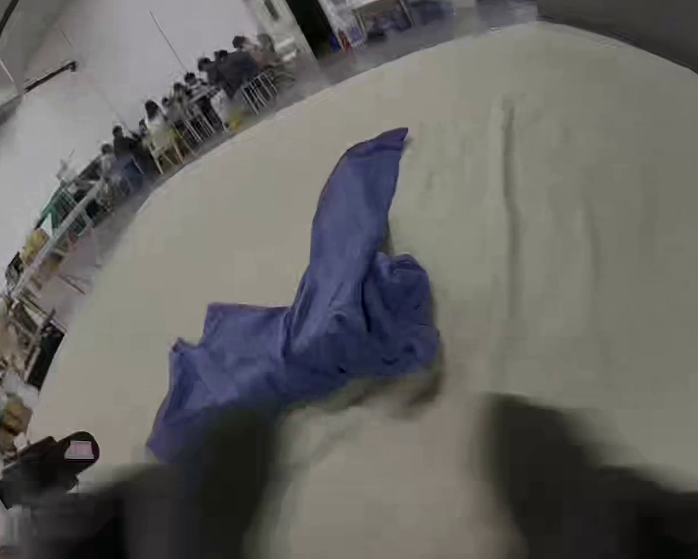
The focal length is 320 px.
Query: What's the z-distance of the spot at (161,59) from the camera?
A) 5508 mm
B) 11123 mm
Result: A
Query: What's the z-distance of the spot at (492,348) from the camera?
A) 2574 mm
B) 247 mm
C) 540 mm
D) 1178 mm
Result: B
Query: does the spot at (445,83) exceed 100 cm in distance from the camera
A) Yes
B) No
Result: B
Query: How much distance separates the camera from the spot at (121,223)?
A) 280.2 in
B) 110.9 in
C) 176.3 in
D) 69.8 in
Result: C
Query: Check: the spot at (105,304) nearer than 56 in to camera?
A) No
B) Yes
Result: B
